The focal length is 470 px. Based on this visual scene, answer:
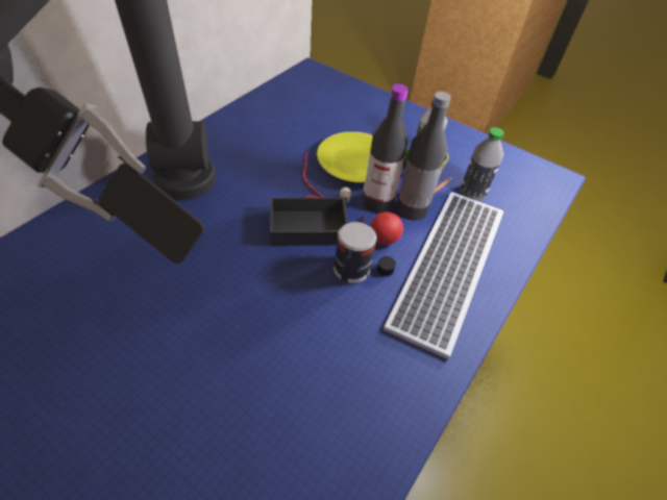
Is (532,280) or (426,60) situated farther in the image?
(426,60)

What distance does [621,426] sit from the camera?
146.3 cm

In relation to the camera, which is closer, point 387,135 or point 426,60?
point 387,135

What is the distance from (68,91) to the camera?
3.109ft

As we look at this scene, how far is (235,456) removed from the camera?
73.2 cm

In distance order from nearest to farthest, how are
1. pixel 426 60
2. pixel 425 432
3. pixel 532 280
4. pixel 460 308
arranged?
pixel 425 432 → pixel 460 308 → pixel 532 280 → pixel 426 60

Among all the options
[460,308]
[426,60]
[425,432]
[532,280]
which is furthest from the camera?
[426,60]

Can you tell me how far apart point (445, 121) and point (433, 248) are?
13.43 inches

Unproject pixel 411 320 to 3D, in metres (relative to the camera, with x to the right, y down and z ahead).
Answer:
(0.148, 0.134, 0.899)

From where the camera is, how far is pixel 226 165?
1.180m

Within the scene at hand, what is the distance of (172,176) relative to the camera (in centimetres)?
107.4

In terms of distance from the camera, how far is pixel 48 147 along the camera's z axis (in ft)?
2.030

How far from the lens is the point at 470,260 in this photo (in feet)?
3.319

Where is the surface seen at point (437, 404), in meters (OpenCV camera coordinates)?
(0.178, 0.266, 0.811)

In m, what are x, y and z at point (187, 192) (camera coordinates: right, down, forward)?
(-0.332, -0.131, 1.070)

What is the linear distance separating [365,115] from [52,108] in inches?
35.79

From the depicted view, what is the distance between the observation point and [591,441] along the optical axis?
1427 mm

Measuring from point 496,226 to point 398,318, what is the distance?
36.2cm

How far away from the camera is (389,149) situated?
0.965 m

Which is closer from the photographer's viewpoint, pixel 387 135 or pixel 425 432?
pixel 425 432

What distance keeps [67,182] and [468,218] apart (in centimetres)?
90.8

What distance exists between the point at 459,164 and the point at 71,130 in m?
0.925

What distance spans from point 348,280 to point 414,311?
5.72 inches
